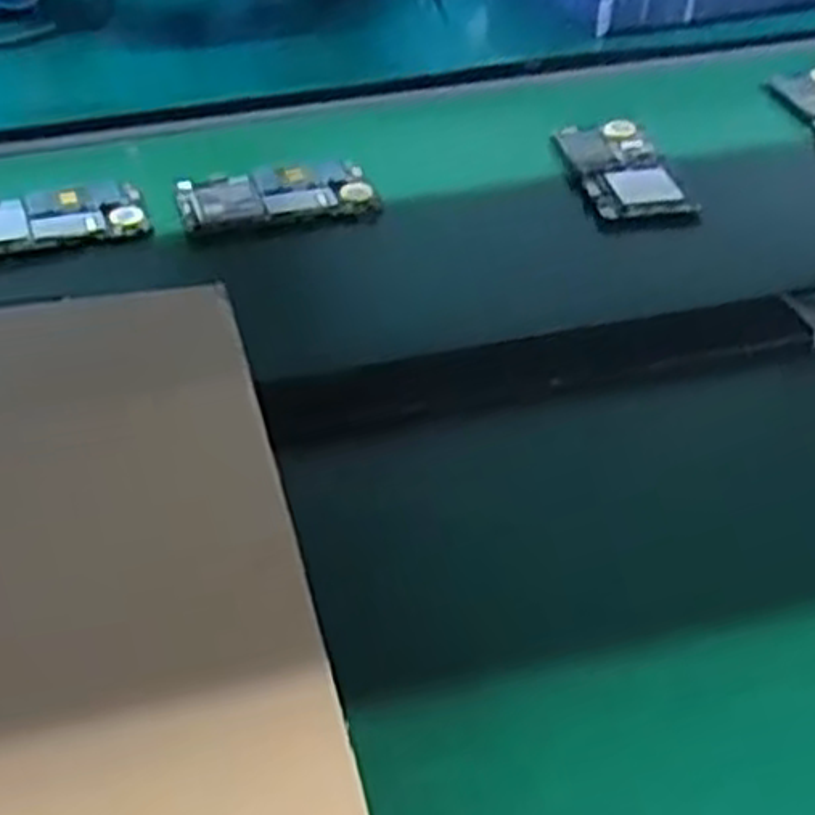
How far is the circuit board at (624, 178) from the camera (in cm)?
68.5
